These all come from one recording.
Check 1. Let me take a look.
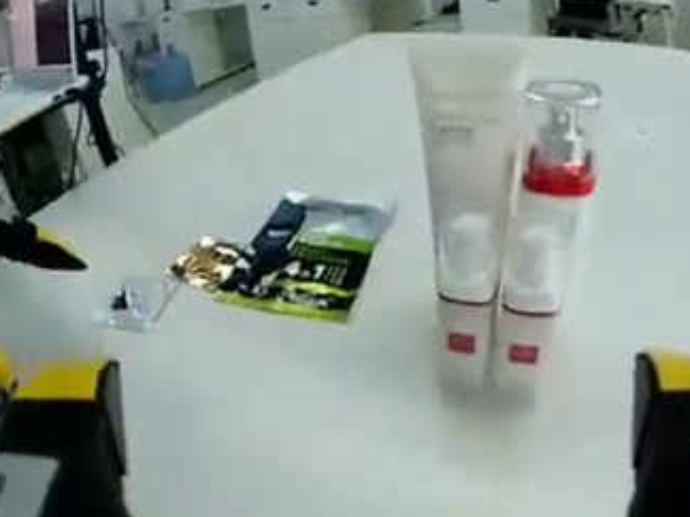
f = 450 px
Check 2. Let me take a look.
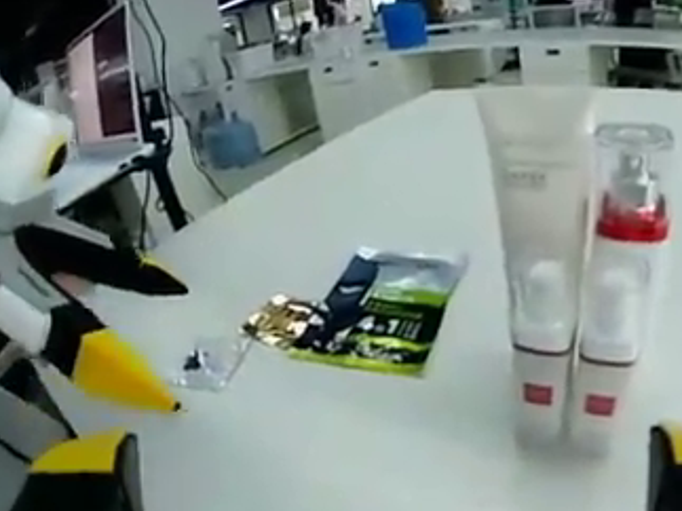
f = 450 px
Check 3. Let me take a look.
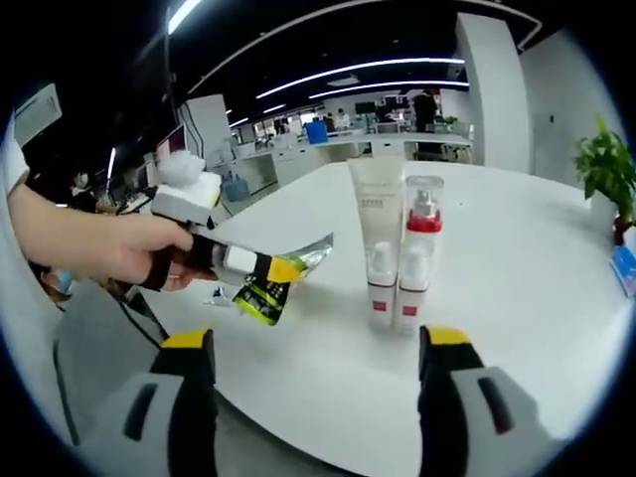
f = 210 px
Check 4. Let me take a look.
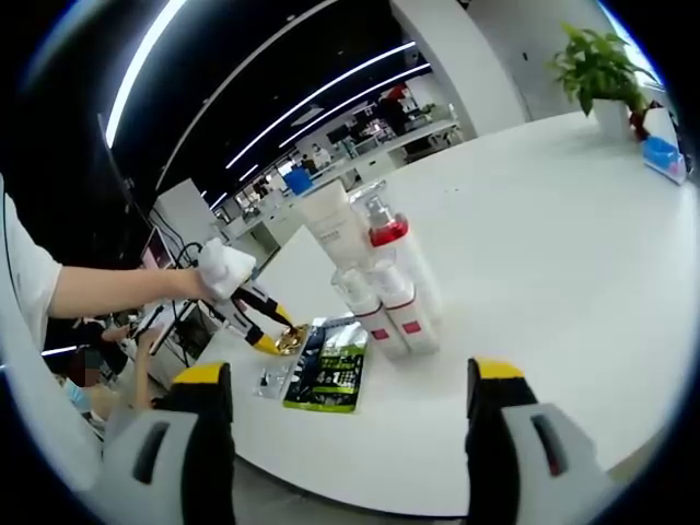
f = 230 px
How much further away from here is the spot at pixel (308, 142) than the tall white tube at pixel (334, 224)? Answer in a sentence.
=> Taking the tall white tube at pixel (334, 224) as the reference, the spot at pixel (308, 142) is farther away by 4591 millimetres.
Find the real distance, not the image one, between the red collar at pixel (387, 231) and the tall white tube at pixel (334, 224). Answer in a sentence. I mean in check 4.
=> The segment joining the red collar at pixel (387, 231) and the tall white tube at pixel (334, 224) has a length of 54 millimetres.
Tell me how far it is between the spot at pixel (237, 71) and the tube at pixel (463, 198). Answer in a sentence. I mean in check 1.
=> The distance separating the spot at pixel (237, 71) and the tube at pixel (463, 198) is roughly 3802 millimetres.
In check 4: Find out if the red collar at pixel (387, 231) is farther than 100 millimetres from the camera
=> Yes.
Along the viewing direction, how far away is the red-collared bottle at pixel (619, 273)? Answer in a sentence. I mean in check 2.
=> From the look of it, the red-collared bottle at pixel (619, 273) is 159 millimetres from the camera.
